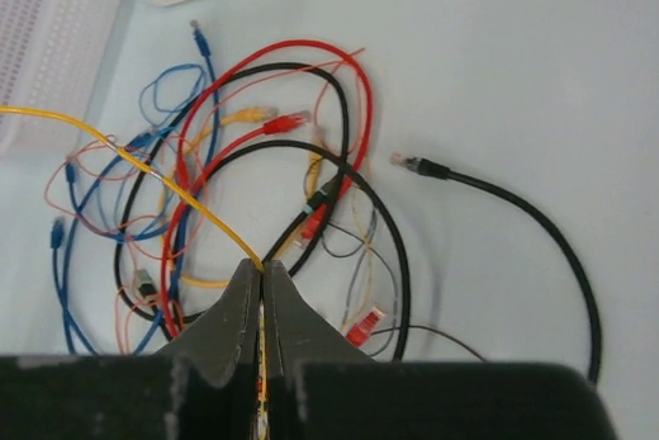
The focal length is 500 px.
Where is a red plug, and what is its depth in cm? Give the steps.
Pixel: (284, 123)
Edge pixels: (262, 129), (309, 117)
Apparent size = sqrt((309 - 262)^2 + (129 - 117)^2) = 49 px
Physical size: about 4.4 cm
Depth = focal length * physical size / apparent size = 500 * 4.4 / 49 = 44.9 cm
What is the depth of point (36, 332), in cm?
60.0
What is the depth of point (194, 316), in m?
0.45
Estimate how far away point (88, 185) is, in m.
0.61
